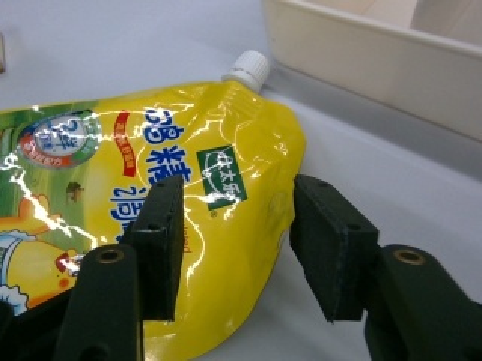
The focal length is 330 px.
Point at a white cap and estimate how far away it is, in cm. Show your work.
Pixel: (247, 66)
Opposite edges: (235, 63), (267, 76)
Apparent size = √((267 − 235)² + (76 − 63)²) = 35 px
Physical size ≈ 1.9 cm
Depth = focal length × physical size ÷ apparent size = 330 × 1.9 ÷ 35 = 17.9 cm
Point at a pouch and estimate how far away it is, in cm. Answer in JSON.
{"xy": [79, 173], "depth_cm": 16.5}
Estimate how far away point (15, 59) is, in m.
0.26
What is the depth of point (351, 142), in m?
0.16
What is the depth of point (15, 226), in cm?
14.8
